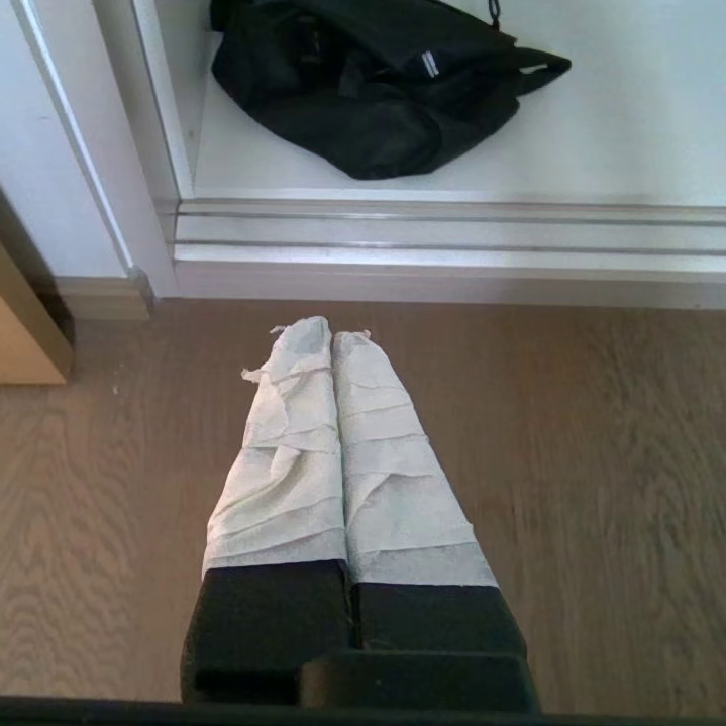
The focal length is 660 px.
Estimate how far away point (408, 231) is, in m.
0.75
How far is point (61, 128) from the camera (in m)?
0.53
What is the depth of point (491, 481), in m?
0.69
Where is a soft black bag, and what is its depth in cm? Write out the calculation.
Position in the image: (385, 82)
Opposite edges: (224, 89), (535, 89)
Size in the image = 535 - 224 = 311 px
Actual size ≈ 38.2 cm
Depth = focal length · actual size / size in the image = 660 · 38.2 / 311 = 81.1 cm
